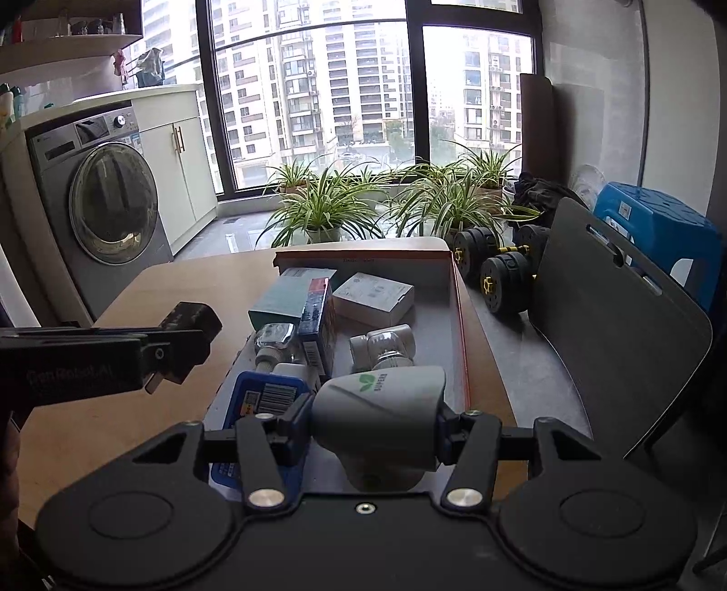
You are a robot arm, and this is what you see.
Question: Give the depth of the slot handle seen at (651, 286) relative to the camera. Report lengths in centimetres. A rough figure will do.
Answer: I'd estimate 46 centimetres.

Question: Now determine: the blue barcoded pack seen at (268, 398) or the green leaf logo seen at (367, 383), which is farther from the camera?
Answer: It's the blue barcoded pack.

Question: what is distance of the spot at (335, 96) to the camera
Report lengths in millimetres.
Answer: Its depth is about 1619 millimetres.

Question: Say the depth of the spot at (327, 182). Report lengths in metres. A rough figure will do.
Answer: Roughly 1.33 metres from the viewpoint.

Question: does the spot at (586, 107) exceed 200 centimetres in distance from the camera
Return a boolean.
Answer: False

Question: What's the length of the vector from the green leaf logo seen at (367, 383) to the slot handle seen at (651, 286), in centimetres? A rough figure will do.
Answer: About 63 centimetres apart.

